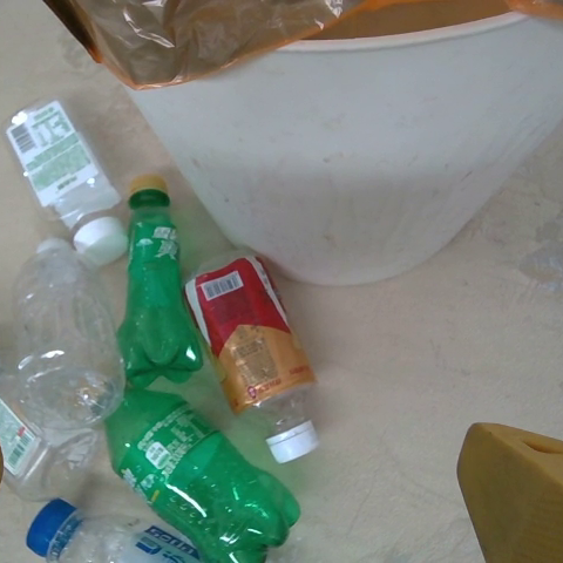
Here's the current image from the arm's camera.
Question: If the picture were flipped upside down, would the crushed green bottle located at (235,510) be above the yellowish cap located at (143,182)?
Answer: yes

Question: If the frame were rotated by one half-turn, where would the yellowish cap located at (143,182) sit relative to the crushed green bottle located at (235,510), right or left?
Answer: right

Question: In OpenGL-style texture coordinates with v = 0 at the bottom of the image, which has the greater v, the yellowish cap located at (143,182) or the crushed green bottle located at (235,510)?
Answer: the yellowish cap

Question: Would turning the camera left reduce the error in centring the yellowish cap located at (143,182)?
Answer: yes

